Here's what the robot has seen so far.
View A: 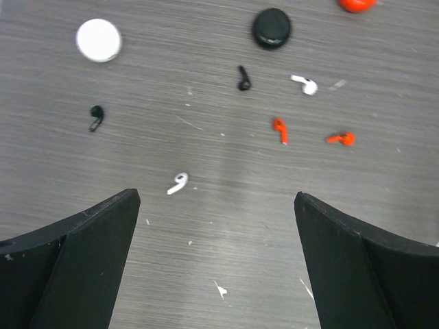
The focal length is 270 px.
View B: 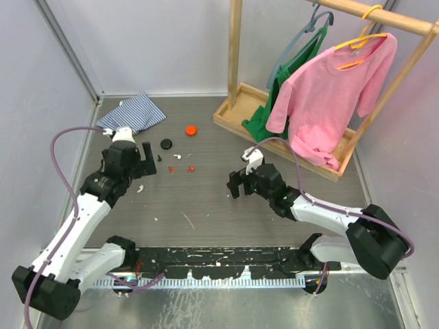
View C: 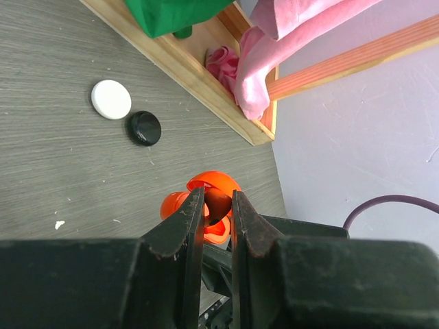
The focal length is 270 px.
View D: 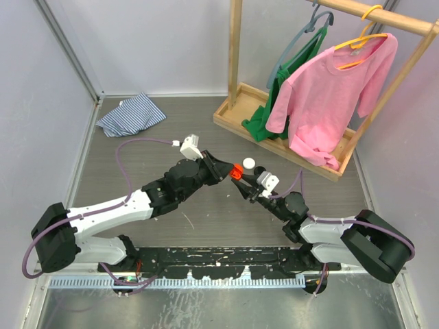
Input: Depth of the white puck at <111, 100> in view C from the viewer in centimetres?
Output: 32.9
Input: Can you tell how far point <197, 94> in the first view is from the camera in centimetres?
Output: 32.8
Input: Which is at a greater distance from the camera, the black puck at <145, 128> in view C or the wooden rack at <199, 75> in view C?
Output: wooden rack
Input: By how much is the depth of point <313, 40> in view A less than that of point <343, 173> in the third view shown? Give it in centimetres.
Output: 29.2
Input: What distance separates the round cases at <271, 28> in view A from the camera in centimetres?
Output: 31.7
